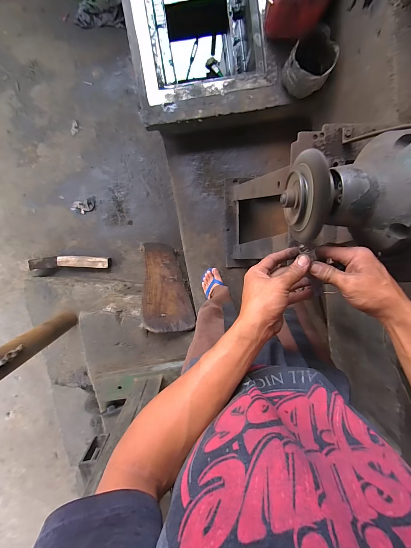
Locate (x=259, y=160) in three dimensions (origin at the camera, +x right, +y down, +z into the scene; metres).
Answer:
(0.259, -0.548, 1.241)

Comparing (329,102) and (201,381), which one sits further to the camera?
(329,102)

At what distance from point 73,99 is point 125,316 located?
1.758 metres

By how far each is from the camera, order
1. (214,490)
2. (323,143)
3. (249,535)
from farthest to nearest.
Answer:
1. (323,143)
2. (214,490)
3. (249,535)

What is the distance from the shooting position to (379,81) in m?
0.779

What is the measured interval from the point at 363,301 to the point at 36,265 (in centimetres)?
232.1

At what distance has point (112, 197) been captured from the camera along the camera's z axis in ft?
6.809

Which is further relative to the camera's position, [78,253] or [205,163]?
[78,253]

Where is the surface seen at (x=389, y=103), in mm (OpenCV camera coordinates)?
(535, -496, 749)

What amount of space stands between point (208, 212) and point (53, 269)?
1582 millimetres

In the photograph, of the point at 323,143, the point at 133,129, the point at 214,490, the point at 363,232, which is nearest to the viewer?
the point at 214,490

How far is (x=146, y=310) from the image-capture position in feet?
4.537

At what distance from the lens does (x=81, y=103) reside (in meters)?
1.971

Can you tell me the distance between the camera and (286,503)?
0.186 metres

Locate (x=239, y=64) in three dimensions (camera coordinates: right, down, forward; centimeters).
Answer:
(17.7, -109.0, 133.9)

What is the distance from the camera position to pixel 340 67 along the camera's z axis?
95.0cm

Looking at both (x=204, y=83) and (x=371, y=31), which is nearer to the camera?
(x=371, y=31)

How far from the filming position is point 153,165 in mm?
2024

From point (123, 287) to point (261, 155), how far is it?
1.400 m

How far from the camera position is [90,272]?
2158mm

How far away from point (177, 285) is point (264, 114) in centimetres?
102.2

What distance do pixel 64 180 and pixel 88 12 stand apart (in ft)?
3.855

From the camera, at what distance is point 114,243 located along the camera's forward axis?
211.9 centimetres
